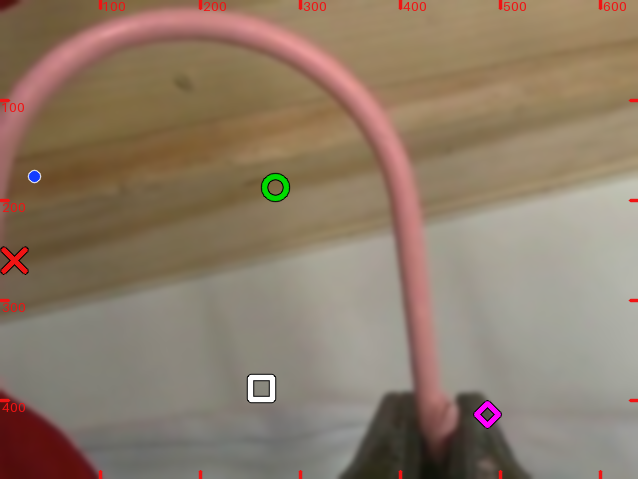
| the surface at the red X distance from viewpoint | 24 cm |
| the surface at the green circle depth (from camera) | 24 cm |
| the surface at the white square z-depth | 25 cm |
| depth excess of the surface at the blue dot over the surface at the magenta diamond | 10 cm |
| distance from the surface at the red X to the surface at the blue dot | 3 cm |
